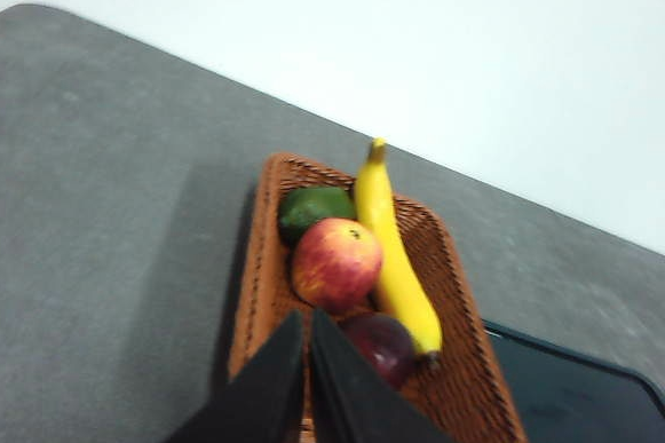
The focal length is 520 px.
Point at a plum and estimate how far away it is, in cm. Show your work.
Pixel: (381, 347)
Edges: (359, 315), (411, 373)
Span in pixels = √((411 − 359)² + (373 − 315)²) = 78 px
True span ≈ 4.9 cm
Distance = focal length × true span / span in pixels = 520 × 4.9 / 78 = 32.7 cm
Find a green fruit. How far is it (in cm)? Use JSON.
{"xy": [313, 210], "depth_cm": 44.0}
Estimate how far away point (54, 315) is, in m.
0.33
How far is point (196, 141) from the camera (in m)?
0.57
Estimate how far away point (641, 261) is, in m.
0.87
